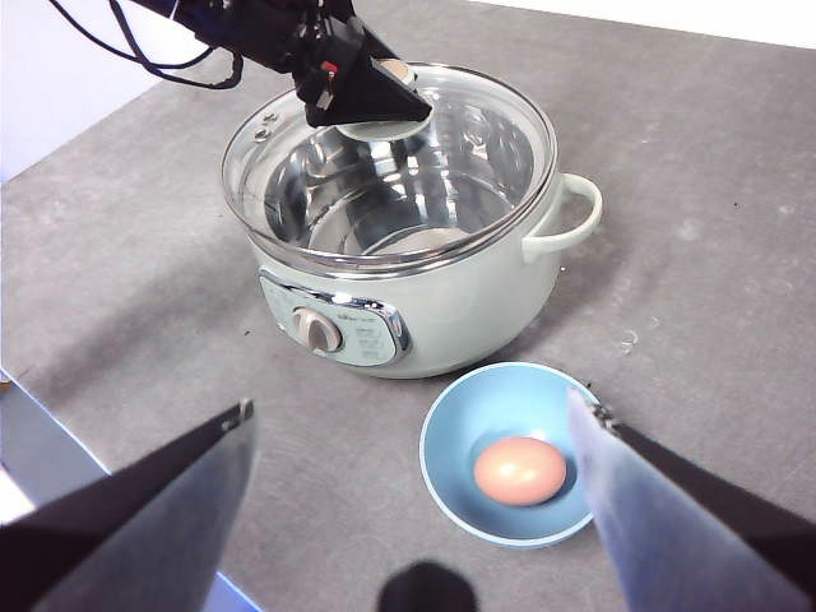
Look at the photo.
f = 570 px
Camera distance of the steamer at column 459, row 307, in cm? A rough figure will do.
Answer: It's roughly 38 cm from the lens.
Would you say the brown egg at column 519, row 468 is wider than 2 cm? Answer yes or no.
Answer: Yes.
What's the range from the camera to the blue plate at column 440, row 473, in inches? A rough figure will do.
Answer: 15 in or so.
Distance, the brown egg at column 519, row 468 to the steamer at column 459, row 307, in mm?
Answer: I'd say 109 mm.
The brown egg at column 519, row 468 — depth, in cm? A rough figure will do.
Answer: The camera is 36 cm from the brown egg at column 519, row 468.
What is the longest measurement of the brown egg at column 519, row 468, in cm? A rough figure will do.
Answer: It's 6 cm long.
